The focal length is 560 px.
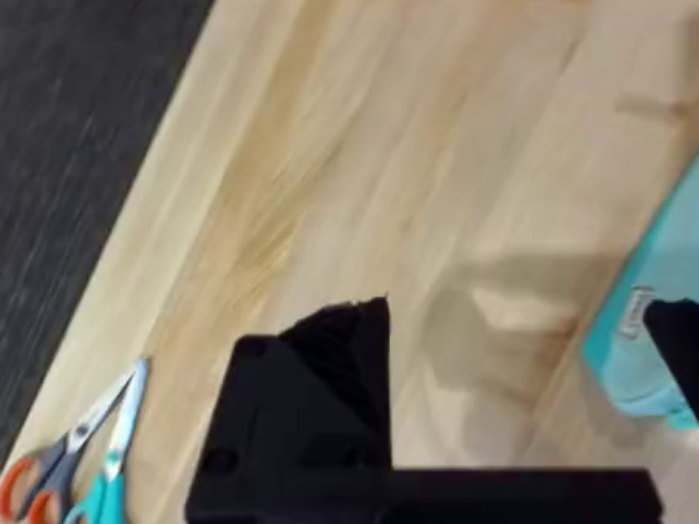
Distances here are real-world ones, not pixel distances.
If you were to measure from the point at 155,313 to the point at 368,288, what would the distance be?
0.206 meters

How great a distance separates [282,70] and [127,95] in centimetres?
142.2

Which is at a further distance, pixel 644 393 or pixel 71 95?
pixel 71 95

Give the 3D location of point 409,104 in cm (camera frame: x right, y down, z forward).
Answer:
(4.8, -12.5, 44.6)

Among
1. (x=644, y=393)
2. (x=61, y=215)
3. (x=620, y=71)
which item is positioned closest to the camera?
(x=644, y=393)

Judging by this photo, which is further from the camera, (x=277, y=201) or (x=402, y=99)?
(x=277, y=201)

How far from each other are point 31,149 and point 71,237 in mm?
322

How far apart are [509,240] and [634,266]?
0.088 meters

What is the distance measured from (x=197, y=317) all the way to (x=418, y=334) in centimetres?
20.2

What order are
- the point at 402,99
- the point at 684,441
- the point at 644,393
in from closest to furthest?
the point at 644,393
the point at 684,441
the point at 402,99

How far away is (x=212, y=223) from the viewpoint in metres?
0.507

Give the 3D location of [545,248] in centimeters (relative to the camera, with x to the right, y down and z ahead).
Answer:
(14.1, -1.0, 39.5)

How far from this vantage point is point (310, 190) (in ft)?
1.552

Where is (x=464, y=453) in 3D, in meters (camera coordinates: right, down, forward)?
(0.084, 0.140, 0.403)

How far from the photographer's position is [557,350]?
38.5 centimetres

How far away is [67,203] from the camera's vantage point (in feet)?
5.878

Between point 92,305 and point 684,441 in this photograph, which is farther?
point 92,305

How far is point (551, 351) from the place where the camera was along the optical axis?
15.22 inches

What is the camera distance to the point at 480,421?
40.1 centimetres

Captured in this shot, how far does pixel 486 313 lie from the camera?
16.02 inches

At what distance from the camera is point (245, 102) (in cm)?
50.6

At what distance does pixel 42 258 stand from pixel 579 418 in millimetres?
1815

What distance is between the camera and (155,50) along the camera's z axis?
1717 millimetres
